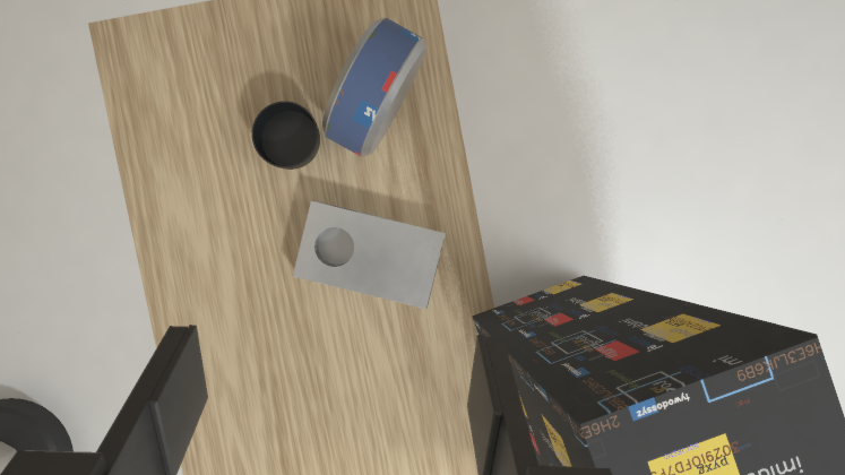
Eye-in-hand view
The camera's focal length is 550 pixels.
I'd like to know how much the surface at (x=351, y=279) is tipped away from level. Around 0°.
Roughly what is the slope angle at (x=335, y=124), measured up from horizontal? Around 57°.
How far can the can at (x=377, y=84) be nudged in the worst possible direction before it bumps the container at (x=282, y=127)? Around 0.7 cm.
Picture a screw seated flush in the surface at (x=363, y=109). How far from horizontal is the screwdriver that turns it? Around 61°.
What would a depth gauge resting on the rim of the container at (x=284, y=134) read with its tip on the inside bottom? Around 2.2 cm.
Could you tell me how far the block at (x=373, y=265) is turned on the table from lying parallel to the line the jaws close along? Around 12°.
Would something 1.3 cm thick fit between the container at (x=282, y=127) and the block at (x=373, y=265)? Yes.
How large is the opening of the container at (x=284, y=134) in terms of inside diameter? Around 4.3 cm.
